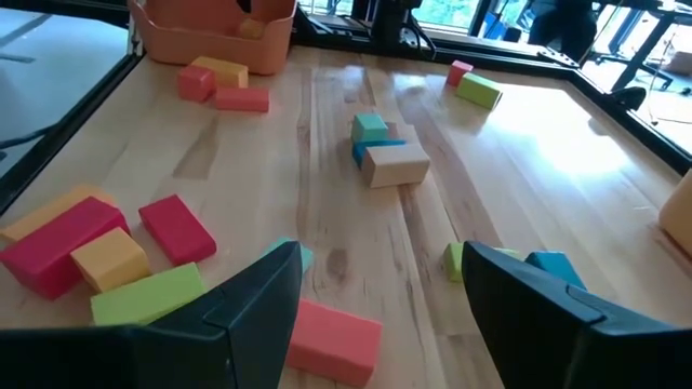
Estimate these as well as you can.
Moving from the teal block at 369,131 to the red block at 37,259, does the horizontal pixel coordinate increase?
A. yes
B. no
B
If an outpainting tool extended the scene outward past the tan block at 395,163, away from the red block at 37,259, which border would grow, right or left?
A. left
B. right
B
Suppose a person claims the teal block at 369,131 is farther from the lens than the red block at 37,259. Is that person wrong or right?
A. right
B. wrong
A
